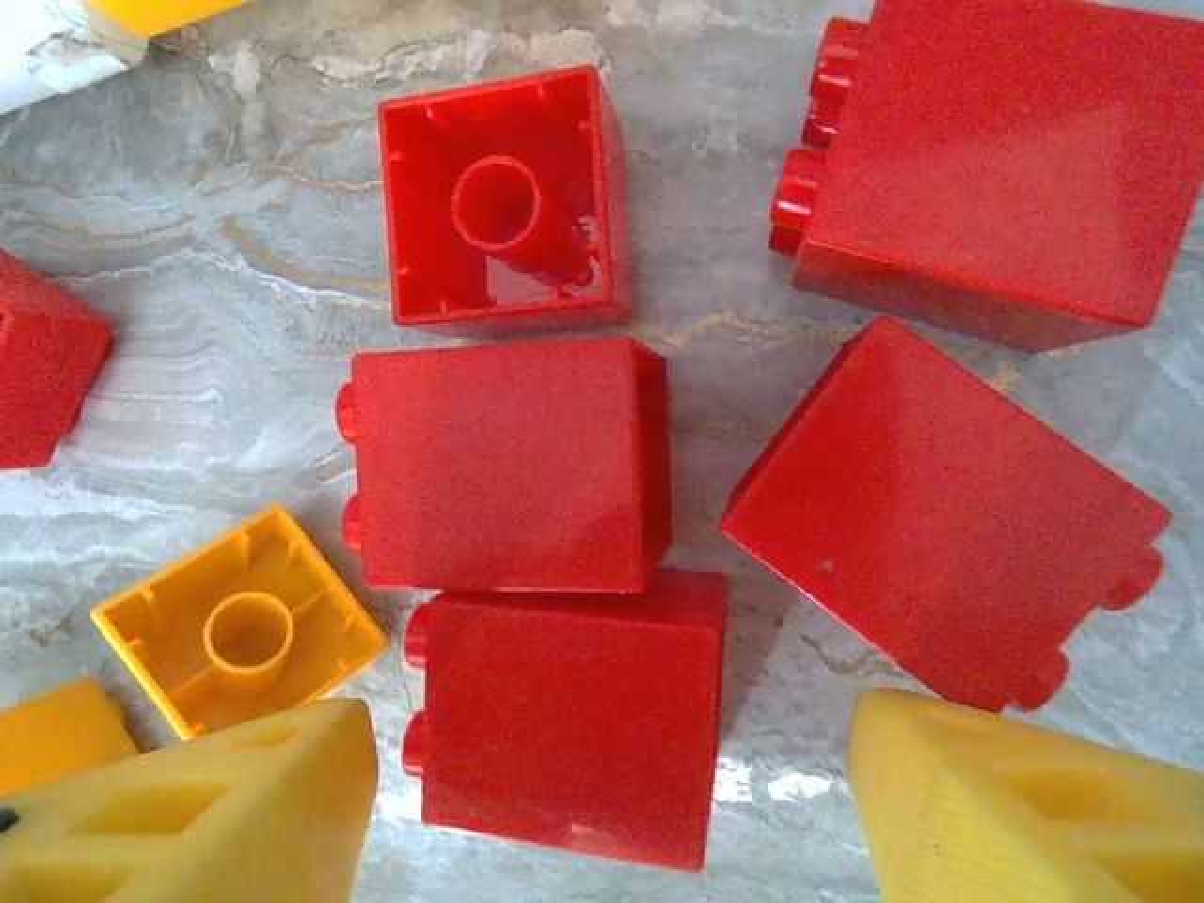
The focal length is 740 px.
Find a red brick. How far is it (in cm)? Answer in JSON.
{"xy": [565, 725], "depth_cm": 9.3}
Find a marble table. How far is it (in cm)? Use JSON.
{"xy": [189, 283], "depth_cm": 13.7}
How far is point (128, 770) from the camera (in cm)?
7.2
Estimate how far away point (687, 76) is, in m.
0.117
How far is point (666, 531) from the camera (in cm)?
11.5
